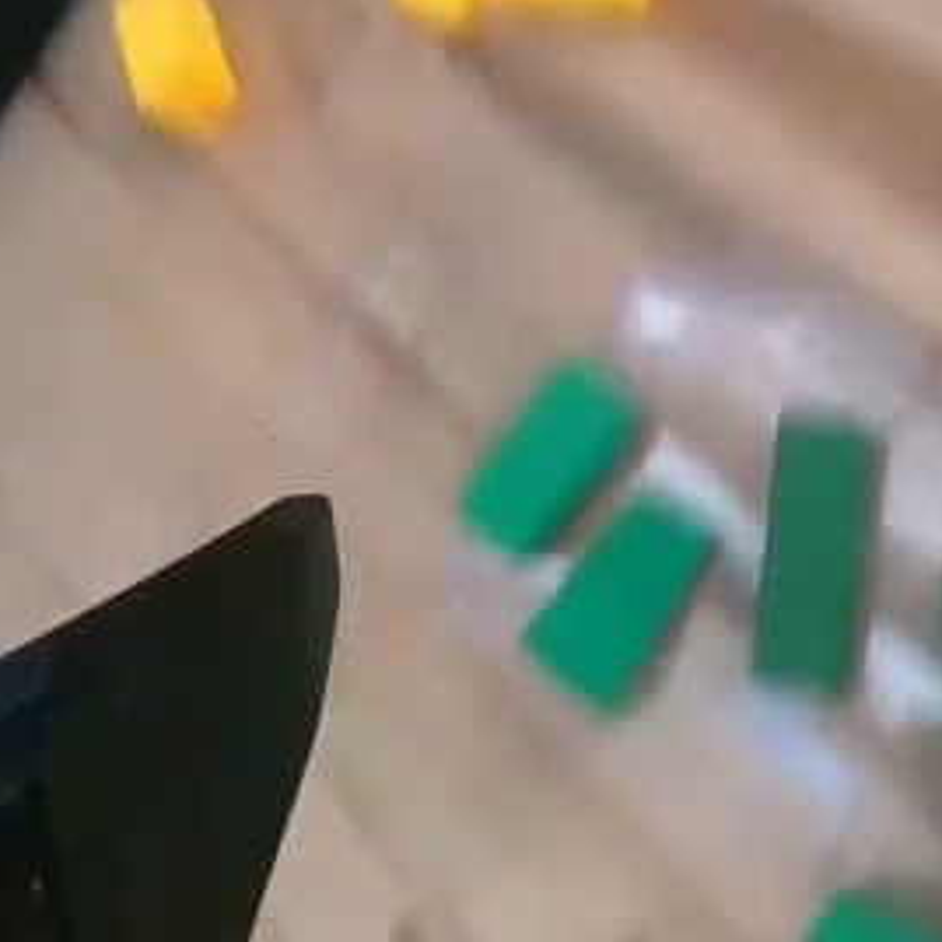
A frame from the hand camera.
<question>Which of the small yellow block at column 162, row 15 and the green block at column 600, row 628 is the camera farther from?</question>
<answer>It's the small yellow block.</answer>
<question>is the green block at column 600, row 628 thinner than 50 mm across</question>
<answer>yes</answer>
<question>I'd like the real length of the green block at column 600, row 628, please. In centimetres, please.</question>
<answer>around 6.2 cm</answer>
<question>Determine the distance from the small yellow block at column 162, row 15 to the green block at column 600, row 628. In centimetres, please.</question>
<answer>Looks like 32.3 cm.</answer>
